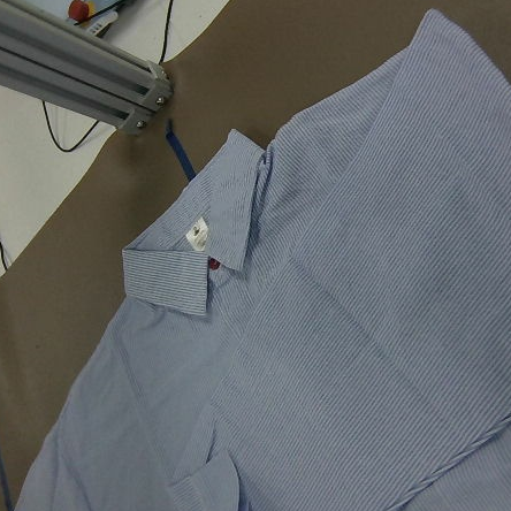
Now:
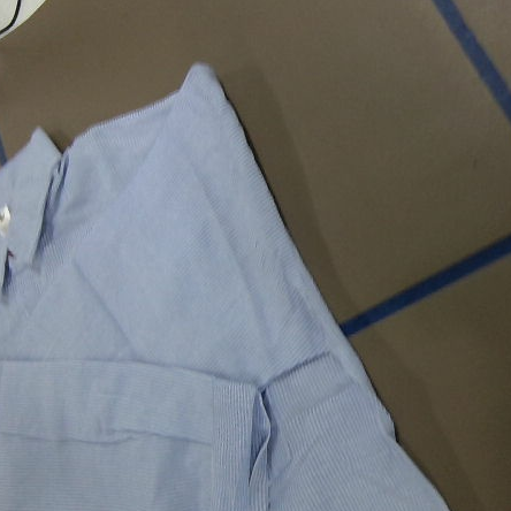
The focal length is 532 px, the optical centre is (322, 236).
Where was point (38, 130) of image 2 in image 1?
[233, 131]
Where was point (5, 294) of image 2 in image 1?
[208, 310]
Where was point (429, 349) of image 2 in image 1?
out of view
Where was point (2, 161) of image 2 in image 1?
[190, 175]
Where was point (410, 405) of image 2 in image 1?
out of view
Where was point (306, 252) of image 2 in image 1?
out of view
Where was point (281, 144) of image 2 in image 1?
out of view
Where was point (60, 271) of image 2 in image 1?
[274, 272]
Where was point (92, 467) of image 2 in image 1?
[346, 491]
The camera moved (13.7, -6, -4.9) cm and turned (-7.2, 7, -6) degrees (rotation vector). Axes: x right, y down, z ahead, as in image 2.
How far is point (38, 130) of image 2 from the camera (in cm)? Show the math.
Match in image 1: (233, 131)
Lens distortion: small
Corrected for the turn = (233, 131) rotated by (7.2, -7, 6) degrees = (176, 42)
Parallax in x = 176 - 38 = 138 px
Pixels from centre = 176 - 322 = -146 px
Depth = (focal length × move right - pixels from centre × move ahead) / parallax = (532 × 13.7 - (-146) × (-4.9)) / 138 = (7288.4 - 715.4) / 138 = 6573 / 138 = 47.6 cm
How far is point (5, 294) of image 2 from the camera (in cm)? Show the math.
Match in image 1: (208, 310)
Lens distortion: small
Corrected for the turn = (208, 310) rotated by (7.2, -7, 6) degrees = (135, 228)
Parallax in x = 135 - 5 = 130 px
Pixels from centre = 135 - 322 = -187 px
Depth = (focal length × move right - pixels from centre × move ahead) / parallax = (532 × 13.7 - (-187) × (-4.9)) / 130 = (7288.4 - 916.3) / 130 = 6372.1 / 130 = 49.0 cm
